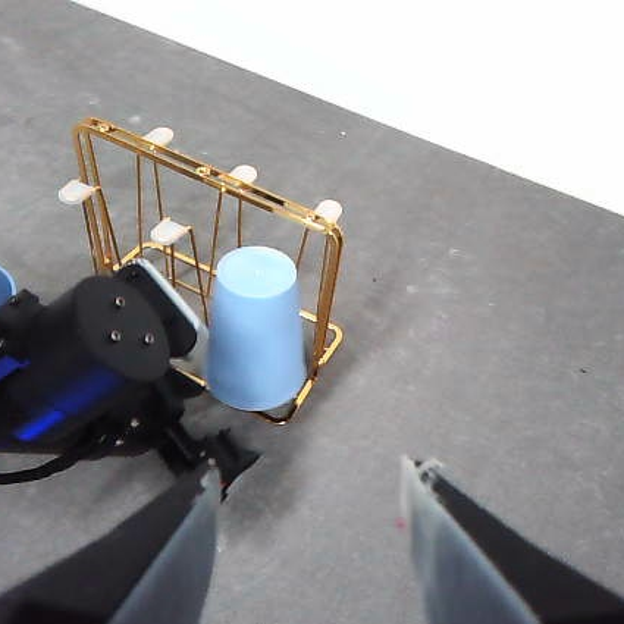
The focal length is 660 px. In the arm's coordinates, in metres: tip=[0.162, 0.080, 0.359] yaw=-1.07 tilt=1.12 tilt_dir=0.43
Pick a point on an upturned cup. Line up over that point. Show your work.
Upturned cup: at (253, 347)
Spot straight below the gripper: below the picture
Offset right in the picture ≈ -0.014 m
Offset up in the picture ≈ 0.248 m
Picture right, in the arm's axes = (cos(yaw), sin(yaw)) = (cos(-1.07), sin(-1.07)) = (0.480, -0.877)
Picture up, in the arm's axes = (-sin(yaw), cos(yaw)) = (0.877, 0.480)
Move = offset right × picture right + offset up × picture up = -0.014 × (0.480, -0.877) + 0.248 × (0.877, 0.480) = (0.211, 0.131) m
Goal = tip + move = (0.162, 0.080) + (0.211, 0.131) = (0.373, 0.211) m
Distance to move = √(0.211² + 0.131²) = 0.248 m
Lined up before the move (within 0.02 m)? 0.248 ≥ 0.02, so no
